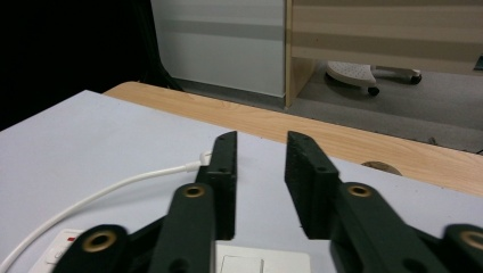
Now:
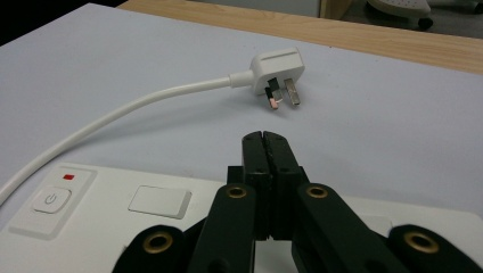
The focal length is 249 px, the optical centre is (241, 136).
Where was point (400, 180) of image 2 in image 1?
[285, 235]
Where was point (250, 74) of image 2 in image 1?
[198, 163]
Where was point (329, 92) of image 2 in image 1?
[254, 173]
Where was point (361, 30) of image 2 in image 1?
[289, 120]
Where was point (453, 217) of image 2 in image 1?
[294, 256]
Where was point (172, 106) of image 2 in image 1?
[146, 183]
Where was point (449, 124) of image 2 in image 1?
hidden
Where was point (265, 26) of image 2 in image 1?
[222, 115]
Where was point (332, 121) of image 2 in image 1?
[252, 194]
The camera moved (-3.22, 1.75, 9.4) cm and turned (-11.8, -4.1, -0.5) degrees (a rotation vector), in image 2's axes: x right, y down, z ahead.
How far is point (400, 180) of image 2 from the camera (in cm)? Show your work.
Same point in image 1: (285, 235)
Lens distortion: small
With the camera's turn undone = (285, 235) rotated by (11.8, 4.1, 0.5) degrees = (300, 181)
Shift in x = 300 - 400 = -100 px
Pixels from centre = 300 - 241 = 59 px
Depth = (focal length * move right - pixels from centre * move ahead) / shift = (249 * (-3.22) - 59 * 9.4) / (-100) = (-801.78 - 554.6) / (-100) = -1356.38 / (-100) = 13.6 cm
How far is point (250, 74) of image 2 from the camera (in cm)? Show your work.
Same point in image 1: (198, 163)
Lens distortion: small
With the camera's turn undone = (198, 163) rotated by (11.8, 4.1, 0.5) degrees = (216, 111)
Shift in y = 111 - 74 = 37 px
Pixels from centre = 111 - 136 = -25 px
Depth = (focal length * move down - pixels from centre * move ahead) / shift = (249 * 1.75 - (-25) * 9.4) / 37 = (435.75 - (-235)) / 37 = 670.75 / 37 = 18.1 cm
